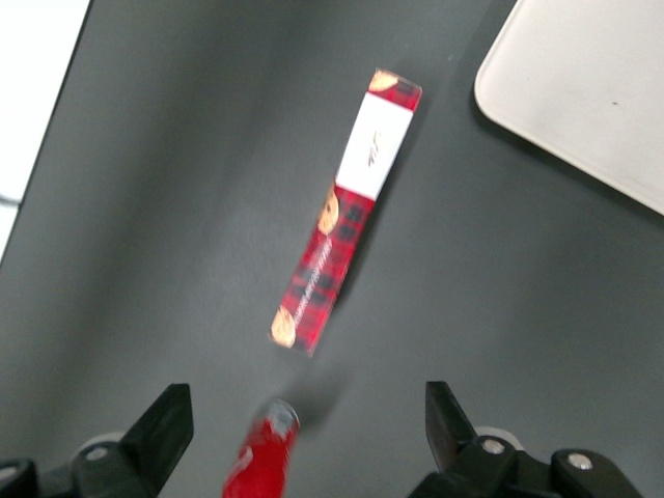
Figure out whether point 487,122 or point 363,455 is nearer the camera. point 487,122
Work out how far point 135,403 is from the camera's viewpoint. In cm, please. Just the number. 45.3
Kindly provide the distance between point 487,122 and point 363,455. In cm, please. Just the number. 37.5
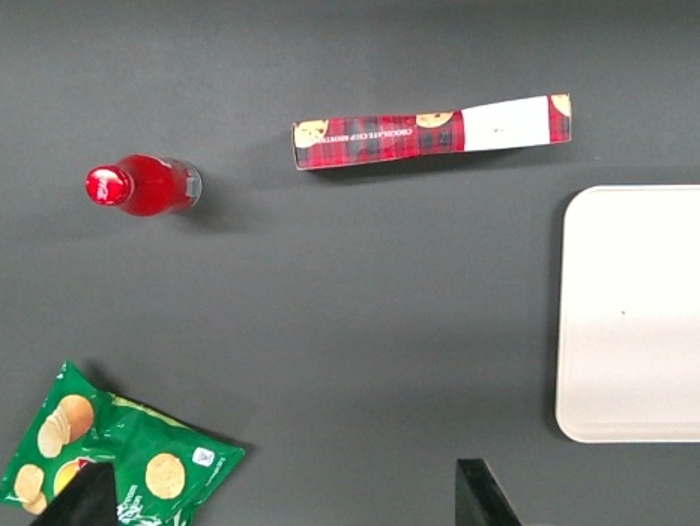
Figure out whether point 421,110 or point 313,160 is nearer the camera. point 313,160
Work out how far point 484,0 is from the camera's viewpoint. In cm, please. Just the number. 56.6
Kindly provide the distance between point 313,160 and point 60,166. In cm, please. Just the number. 26.9
